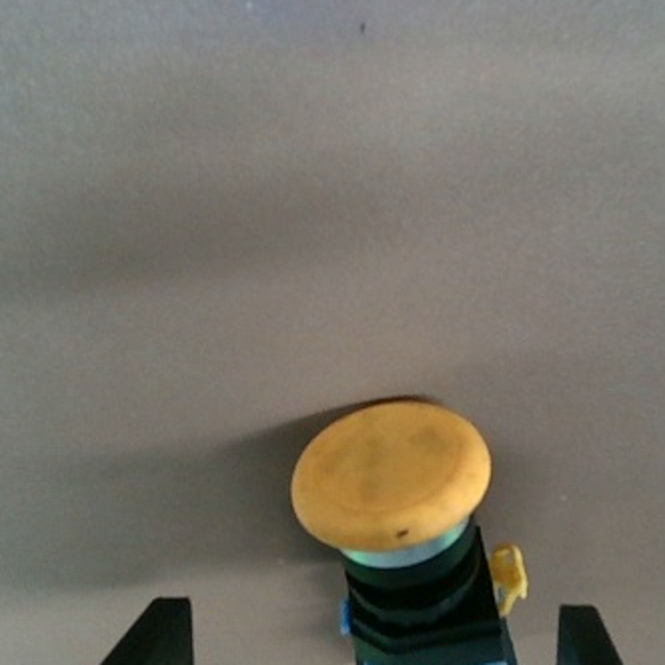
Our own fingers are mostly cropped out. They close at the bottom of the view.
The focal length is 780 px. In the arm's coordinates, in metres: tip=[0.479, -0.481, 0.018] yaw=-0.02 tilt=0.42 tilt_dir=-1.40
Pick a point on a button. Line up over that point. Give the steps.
Button: pixel (407, 579)
Going straight down, the gripper lands at: (374, 660)
Offset right in the image ≈ 0.007 m
Offset up in the image ≈ 0.026 m
Image right, in the arm's axes = (cos(yaw), sin(yaw)) = (cos(-0.02), sin(-0.02)) = (1.000, -0.020)
Image up, in the arm's axes = (-sin(yaw), cos(yaw)) = (0.020, 1.000)
Move = offset right × image right + offset up × image up = 0.007 × (1.000, -0.020) + 0.026 × (0.020, 1.000) = (0.008, 0.026) m
Target = tip + move = (0.479, -0.481) + (0.008, 0.026) = (0.487, -0.455) m
Length of the move = √(0.008² + 0.026²) = 0.027 m
Lined up already (within 0.02 m)? 0.027 ≥ 0.02, so no
